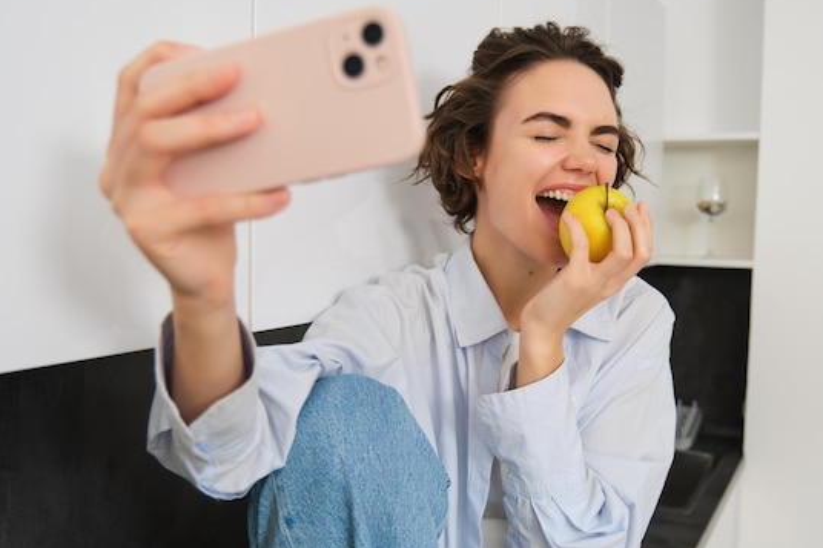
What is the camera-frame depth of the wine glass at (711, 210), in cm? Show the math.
Opposite edges: (711, 174), (711, 256)
True span across the view: about 22.9 cm
Apparent span = 256 - 174 = 82 px
Focal length: about 800 px
Distance from the camera = focal length * true span / apparent span = 800 * 22.9 / 82 = 223.4 cm
